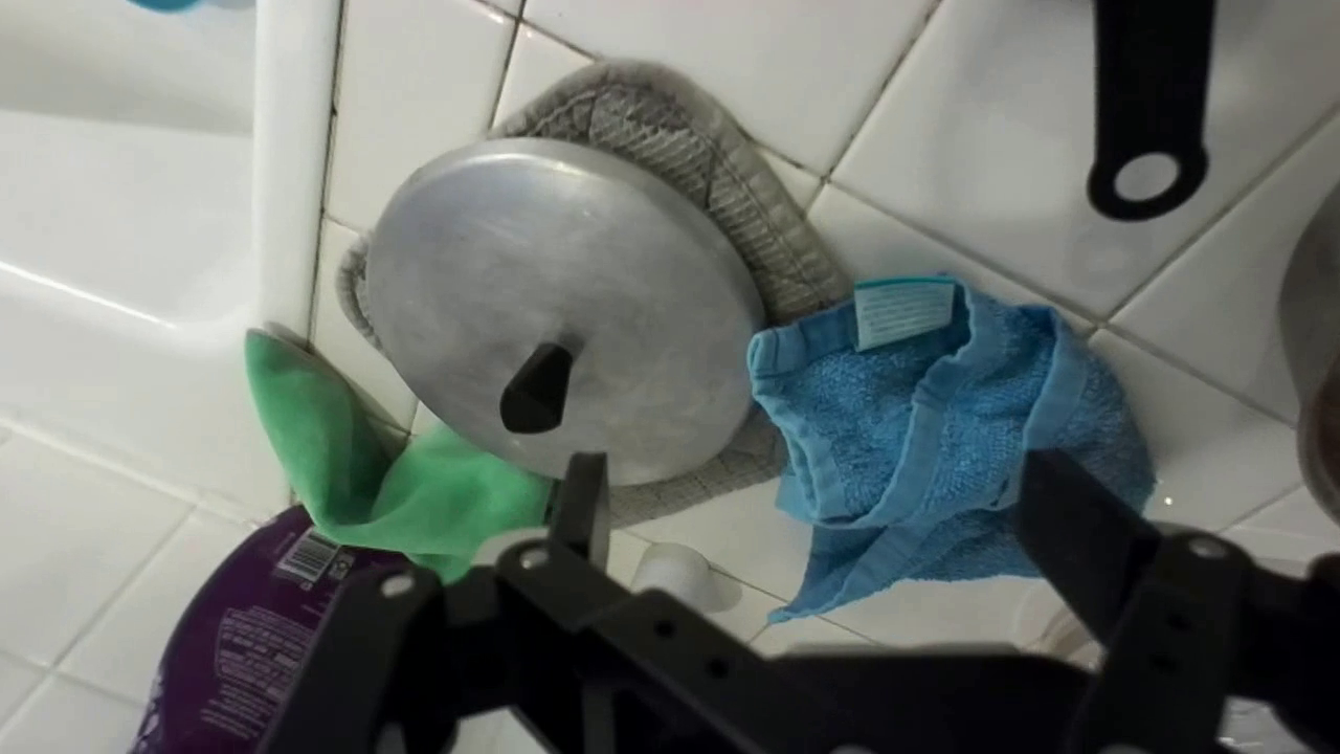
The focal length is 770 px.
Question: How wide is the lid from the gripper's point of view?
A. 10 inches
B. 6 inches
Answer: B.

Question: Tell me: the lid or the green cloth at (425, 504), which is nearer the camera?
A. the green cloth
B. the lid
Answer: B.

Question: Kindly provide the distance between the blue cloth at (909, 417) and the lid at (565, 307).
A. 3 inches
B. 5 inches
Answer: B.

